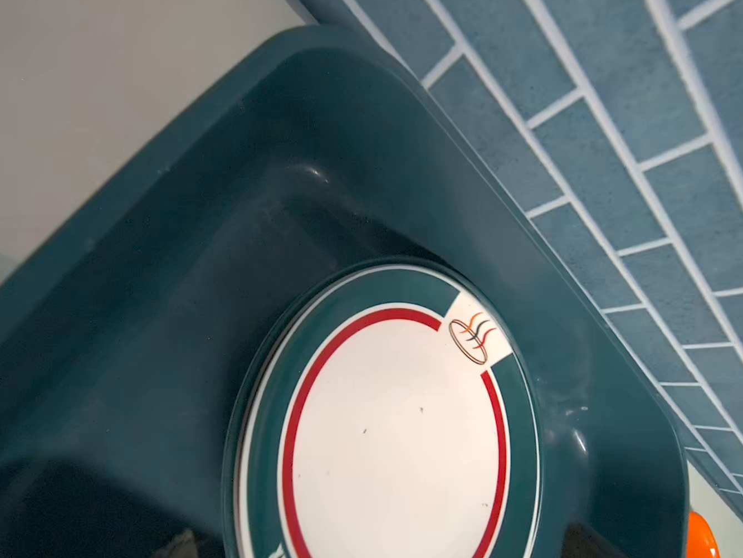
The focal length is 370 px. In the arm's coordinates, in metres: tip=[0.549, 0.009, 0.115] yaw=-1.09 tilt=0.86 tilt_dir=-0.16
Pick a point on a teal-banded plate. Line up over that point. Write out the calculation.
Teal-banded plate: pixel (386, 500)
Where the gripper would land: (276, 492)
Gap right in the image ≈ 0.060 m
Gap up in the image ≈ -0.012 m
Image right, in the arm's axes = (cos(yaw), sin(yaw)) = (cos(-1.09), sin(-1.09)) = (0.462, -0.887)
Image up, in the arm's axes = (-sin(yaw), cos(yaw)) = (0.887, 0.462)
Move = gap right × image right + gap up × image up = 0.060 × (0.462, -0.887) + (-0.012) × (0.887, 0.462) = (0.017, -0.059) m
Goal = tip + move = (0.549, 0.009) + (0.017, -0.059) = (0.566, -0.050) m
Length of the move = √(0.017² + (-0.059)²) = 0.061 m
Lined up before the move (within 0.02 m)? 0.061 ≥ 0.02, so no
